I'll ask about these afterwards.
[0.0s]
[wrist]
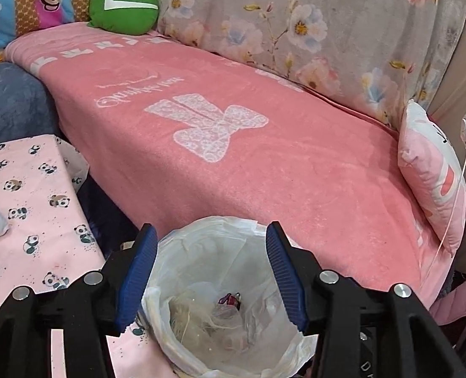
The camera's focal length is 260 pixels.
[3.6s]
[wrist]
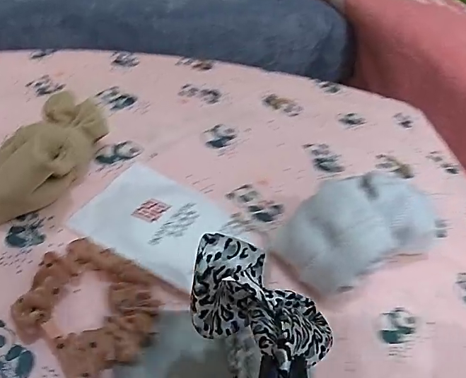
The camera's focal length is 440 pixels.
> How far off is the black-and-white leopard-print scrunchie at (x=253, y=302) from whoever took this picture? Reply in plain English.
The camera is 132 mm from the black-and-white leopard-print scrunchie at (x=253, y=302).
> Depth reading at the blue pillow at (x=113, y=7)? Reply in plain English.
Its depth is about 542 mm.
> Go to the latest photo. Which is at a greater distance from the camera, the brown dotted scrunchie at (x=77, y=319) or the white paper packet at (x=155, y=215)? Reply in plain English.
The white paper packet.
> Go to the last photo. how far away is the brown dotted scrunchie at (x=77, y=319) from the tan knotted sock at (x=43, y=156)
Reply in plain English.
Around 85 mm, point to point.
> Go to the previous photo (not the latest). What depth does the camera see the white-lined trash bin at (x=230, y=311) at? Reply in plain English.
I'd estimate 486 mm.
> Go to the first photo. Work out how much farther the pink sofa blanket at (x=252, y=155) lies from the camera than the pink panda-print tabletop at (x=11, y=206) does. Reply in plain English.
Close to 222 mm.
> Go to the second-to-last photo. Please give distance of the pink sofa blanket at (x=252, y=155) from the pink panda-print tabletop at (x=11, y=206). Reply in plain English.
Around 458 mm, point to point.
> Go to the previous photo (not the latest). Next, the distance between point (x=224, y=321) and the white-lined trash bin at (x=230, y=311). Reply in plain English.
Around 27 mm, point to point.
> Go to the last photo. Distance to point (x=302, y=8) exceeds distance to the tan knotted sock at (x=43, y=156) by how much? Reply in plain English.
It's 503 mm deeper.
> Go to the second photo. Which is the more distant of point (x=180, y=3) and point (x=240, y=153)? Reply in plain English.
That's point (x=180, y=3).
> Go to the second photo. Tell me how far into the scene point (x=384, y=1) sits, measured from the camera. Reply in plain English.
Around 690 mm.
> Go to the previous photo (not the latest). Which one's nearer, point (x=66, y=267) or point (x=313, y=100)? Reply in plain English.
Should be point (x=66, y=267).
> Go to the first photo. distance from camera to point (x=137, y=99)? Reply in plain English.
553 mm, roughly.
